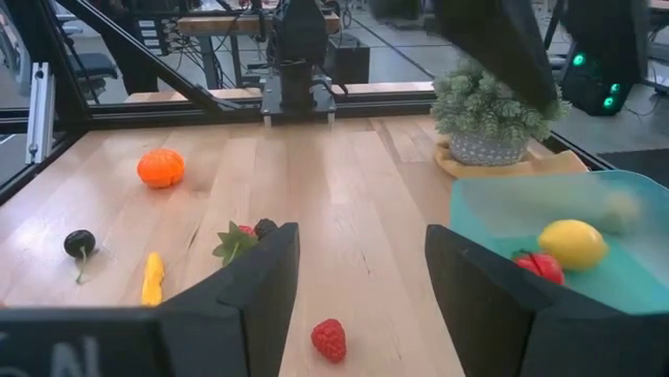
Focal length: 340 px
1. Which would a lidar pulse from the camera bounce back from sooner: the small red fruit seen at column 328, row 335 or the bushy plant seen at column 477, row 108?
the small red fruit
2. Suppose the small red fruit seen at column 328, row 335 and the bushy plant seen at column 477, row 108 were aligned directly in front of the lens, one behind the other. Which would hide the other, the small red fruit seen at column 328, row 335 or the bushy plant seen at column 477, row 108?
the small red fruit
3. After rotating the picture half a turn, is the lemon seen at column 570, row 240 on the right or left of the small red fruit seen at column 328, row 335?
left
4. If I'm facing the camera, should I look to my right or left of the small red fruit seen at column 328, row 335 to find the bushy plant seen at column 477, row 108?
left
